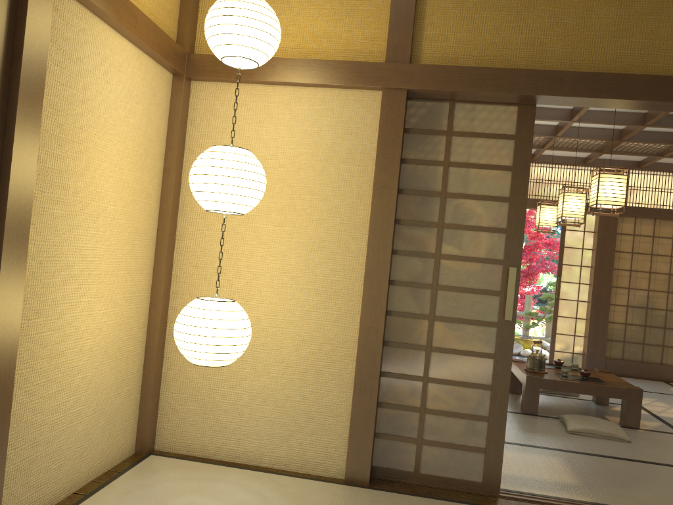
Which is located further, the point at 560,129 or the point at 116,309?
the point at 560,129

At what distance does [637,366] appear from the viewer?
26.4 feet

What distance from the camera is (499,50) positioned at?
3.25m

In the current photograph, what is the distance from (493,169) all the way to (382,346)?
3.93 feet

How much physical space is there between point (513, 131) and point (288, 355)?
1.83 metres

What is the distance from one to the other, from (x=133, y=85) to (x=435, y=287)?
1980mm

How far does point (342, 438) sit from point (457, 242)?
1.31 meters

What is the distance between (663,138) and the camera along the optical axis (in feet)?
21.7

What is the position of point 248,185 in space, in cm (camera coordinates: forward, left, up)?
(263, 40, 30)

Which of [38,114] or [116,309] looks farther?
[116,309]

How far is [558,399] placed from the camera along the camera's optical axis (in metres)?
6.08

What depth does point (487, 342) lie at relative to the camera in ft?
11.0

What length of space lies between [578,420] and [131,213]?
12.9 feet

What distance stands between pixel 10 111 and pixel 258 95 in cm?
157

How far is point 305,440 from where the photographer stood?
3.36 m

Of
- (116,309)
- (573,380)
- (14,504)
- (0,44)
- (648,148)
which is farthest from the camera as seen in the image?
(648,148)

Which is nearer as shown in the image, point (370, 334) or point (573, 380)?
point (370, 334)

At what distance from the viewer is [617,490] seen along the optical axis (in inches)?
140

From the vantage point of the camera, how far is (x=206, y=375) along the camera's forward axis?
346cm

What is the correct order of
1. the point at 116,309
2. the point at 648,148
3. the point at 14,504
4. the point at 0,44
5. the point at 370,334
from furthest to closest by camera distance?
the point at 648,148 → the point at 370,334 → the point at 116,309 → the point at 14,504 → the point at 0,44

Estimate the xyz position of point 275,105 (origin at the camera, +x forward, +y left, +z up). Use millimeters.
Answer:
(3434, 358, 865)

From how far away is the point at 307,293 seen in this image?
3378mm

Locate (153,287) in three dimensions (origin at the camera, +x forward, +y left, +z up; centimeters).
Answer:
(341, 107, -21)
